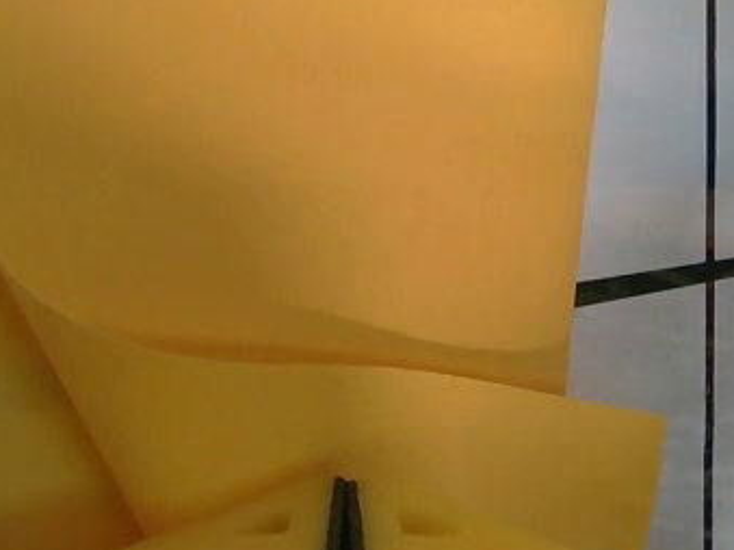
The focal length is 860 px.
(1) What depth does the camera see the spot at (122, 260) at, in centimeters? No need to be exact.
Solution: As far as I can tell, the spot at (122, 260) is 8cm from the camera.
(2) Tell me the distance from the camera to the spot at (367, 373). Report lengths in centimeters. No need to be exact.
Solution: The z-distance from the camera to the spot at (367, 373) is 10cm.
(3) Is the spot at (711, 141) in front of the spot at (306, 429), as seen from the camera? True or false?
Solution: False.
(4) Report the depth value at the spot at (724, 135). Report lengths in centimeters. No need to be exact.
Solution: The spot at (724, 135) is at a depth of 17cm.
(5) how far away is the spot at (711, 141) from the spot at (367, 373)
Report lengths in centimeters. No need to be exact.
Solution: The estimated distance from the spot at (711, 141) to the spot at (367, 373) is 10cm.
(6) distance from camera to the spot at (364, 115), in centimeters? No need to be exact.
Solution: As far as I can tell, the spot at (364, 115) is 10cm from the camera.
(7) Depth to the spot at (356, 150), please. Report lengths in centimeters. No need to be exact.
Solution: The depth at the spot at (356, 150) is 10cm.
